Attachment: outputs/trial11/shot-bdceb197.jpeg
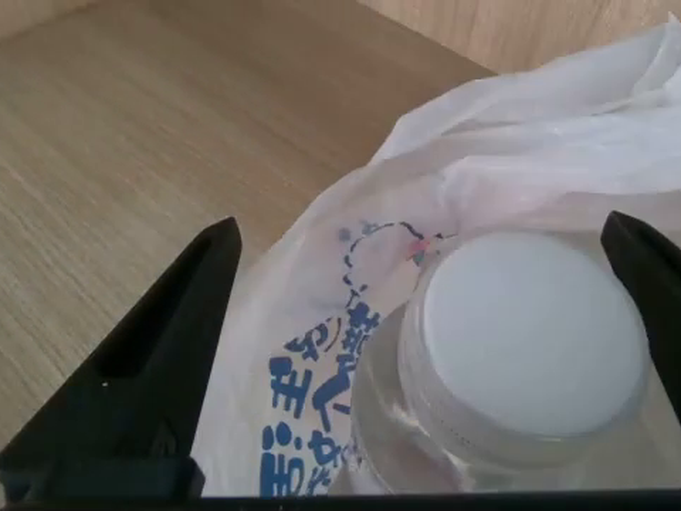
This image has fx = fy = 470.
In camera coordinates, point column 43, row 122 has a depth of 351 millimeters.
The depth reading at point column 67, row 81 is 373 millimeters.
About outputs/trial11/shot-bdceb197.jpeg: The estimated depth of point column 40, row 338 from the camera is 266 millimeters.
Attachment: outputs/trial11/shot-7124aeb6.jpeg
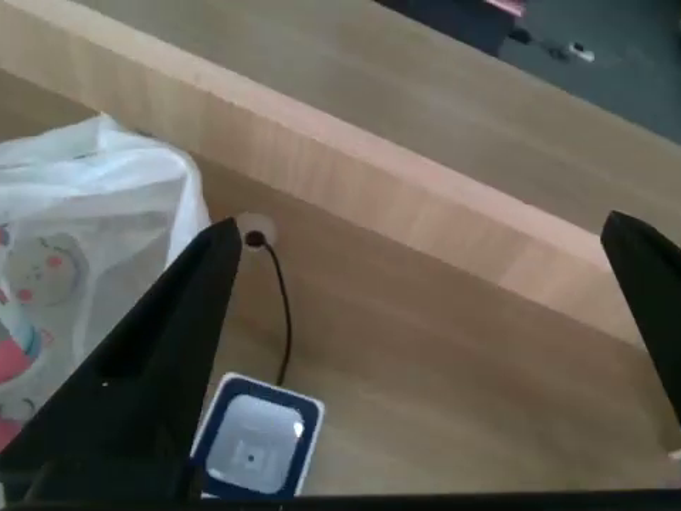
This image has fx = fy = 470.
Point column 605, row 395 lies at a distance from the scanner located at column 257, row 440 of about 461 millimeters.
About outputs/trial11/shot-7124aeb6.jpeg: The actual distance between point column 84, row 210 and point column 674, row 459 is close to 725 millimeters.
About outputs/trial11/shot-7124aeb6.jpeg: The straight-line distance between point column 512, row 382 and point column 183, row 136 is 511 millimeters.
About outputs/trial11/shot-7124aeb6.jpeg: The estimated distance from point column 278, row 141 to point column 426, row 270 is 251 millimeters.
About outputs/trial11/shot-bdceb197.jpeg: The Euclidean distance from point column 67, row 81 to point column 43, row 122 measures 45 millimeters.
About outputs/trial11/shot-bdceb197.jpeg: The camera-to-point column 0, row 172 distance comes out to 327 millimeters.
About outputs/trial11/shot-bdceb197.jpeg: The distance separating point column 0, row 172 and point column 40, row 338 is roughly 134 millimeters.
